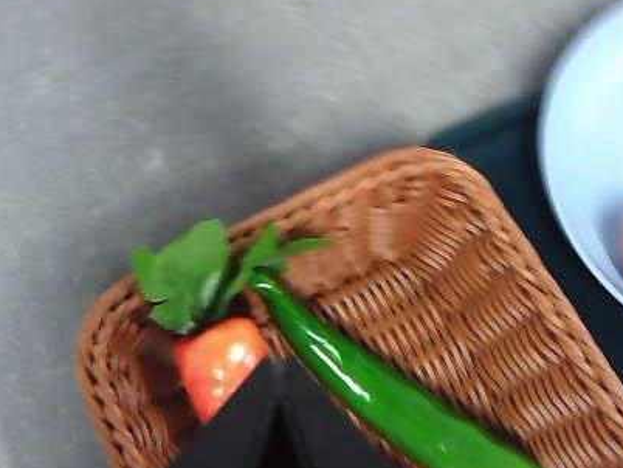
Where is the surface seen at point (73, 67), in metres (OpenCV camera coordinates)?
(-0.139, -0.098, 0.405)

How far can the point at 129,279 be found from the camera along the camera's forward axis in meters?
0.302

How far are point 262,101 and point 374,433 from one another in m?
0.190

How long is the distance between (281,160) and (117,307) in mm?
131

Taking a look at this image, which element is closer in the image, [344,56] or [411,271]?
[411,271]

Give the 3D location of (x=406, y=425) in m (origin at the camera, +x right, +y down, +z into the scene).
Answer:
(0.042, 0.084, 0.315)

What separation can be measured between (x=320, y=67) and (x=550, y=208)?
0.492ft

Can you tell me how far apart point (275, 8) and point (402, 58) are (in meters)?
0.082

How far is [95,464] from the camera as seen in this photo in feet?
1.128

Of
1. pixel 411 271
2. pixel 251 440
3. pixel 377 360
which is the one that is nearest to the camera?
pixel 251 440

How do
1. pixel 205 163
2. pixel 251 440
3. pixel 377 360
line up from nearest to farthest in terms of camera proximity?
1. pixel 251 440
2. pixel 377 360
3. pixel 205 163

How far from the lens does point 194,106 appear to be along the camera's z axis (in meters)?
0.398

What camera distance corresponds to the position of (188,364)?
29.0cm

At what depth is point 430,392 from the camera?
324mm

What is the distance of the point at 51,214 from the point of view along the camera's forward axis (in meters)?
0.379

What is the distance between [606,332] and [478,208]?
4.14 inches

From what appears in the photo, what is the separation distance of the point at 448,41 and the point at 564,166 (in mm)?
102

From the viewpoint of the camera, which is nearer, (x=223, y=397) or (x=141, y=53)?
(x=223, y=397)

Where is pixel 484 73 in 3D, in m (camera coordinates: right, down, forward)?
(0.099, -0.092, 0.405)

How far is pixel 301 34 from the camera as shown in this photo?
412 millimetres

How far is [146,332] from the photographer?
312mm

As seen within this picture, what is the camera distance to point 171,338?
322 millimetres

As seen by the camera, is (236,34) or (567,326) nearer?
(567,326)
